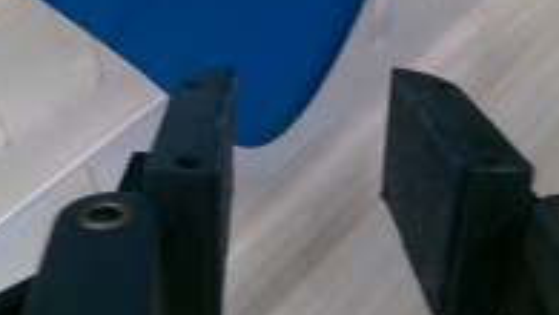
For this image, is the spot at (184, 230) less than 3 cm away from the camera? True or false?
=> false
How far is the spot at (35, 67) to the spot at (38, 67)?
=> approximately 0.1 cm
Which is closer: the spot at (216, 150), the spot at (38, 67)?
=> the spot at (216, 150)
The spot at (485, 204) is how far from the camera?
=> approximately 8.0 cm
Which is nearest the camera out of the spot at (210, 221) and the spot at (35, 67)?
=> the spot at (210, 221)
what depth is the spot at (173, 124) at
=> approximately 9.1 cm
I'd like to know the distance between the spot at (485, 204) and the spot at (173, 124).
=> approximately 4.5 cm
